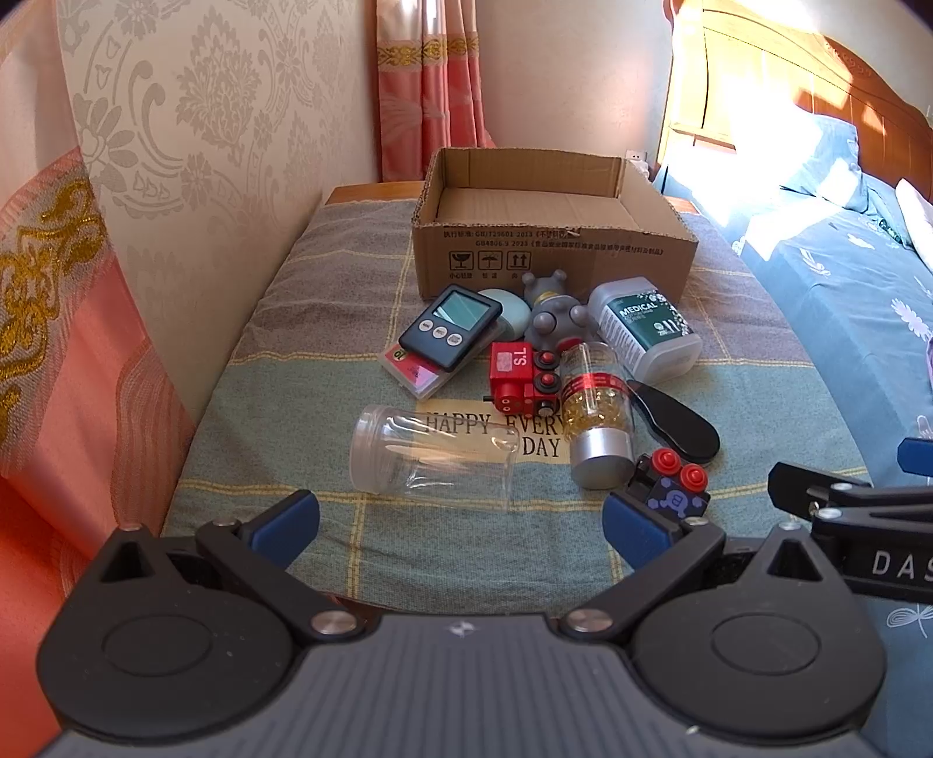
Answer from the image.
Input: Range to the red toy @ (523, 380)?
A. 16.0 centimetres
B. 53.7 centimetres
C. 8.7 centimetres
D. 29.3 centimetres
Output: D
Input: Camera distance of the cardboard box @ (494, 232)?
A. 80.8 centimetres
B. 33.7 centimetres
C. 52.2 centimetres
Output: B
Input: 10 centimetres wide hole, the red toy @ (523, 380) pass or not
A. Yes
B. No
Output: A
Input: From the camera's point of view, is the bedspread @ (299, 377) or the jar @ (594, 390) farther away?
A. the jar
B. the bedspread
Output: B
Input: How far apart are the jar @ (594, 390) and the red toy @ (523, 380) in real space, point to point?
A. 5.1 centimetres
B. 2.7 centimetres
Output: A
